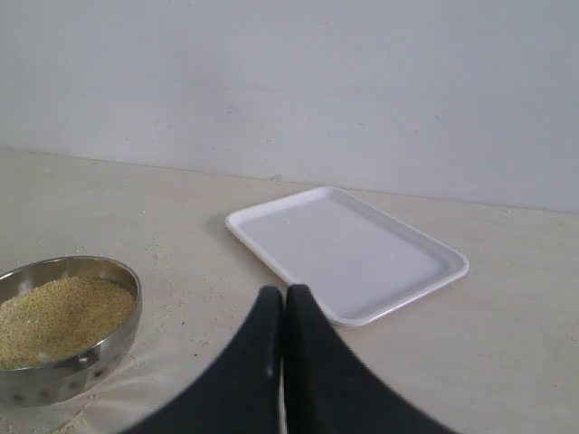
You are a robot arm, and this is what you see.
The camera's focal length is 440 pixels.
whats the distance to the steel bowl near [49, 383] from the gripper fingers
253 mm
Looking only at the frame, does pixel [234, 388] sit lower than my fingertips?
yes
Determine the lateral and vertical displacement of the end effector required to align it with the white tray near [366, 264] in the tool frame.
right: 93 mm, down: 168 mm
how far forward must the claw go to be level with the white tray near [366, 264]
338 mm
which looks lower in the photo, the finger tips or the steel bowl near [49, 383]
the steel bowl near [49, 383]
